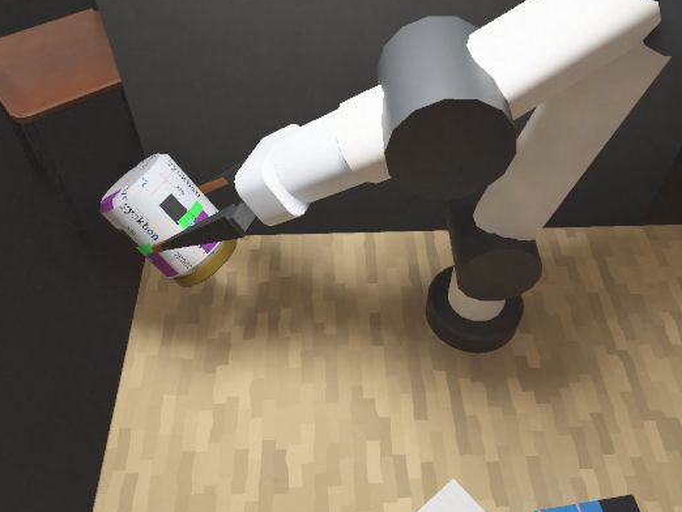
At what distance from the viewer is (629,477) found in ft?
2.076

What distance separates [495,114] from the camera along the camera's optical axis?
38.4cm

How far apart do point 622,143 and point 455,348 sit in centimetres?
40.3

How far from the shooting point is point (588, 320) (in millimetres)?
756

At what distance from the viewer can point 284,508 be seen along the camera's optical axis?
0.616 meters

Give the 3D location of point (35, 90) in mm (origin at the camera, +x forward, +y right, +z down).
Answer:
(1790, -848, -460)

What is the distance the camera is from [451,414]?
0.678 metres

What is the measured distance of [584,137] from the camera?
51.1 cm

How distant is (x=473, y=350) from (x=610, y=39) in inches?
15.66

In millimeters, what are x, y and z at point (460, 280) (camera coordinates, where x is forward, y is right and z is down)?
(632, 121, 24)

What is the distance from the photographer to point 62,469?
1566 millimetres

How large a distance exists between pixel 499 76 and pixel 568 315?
0.440m

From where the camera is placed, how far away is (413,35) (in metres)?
0.428

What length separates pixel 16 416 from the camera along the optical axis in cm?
165.8

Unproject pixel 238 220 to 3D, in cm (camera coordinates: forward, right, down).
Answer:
(50.7, -8.2, -2.9)
